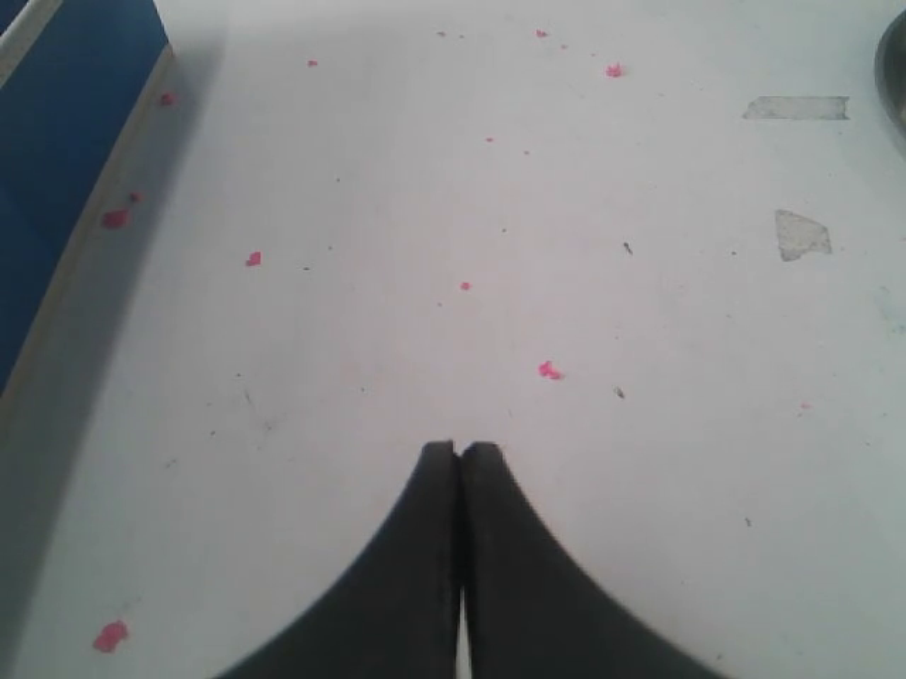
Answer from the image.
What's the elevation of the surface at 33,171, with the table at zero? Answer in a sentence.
Relative to the table, the height of the surface at 33,171 is 4 cm.
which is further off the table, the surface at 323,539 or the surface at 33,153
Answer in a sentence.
The one that's higher is the surface at 33,153.
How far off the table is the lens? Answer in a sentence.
The camera is 21 cm above the table.
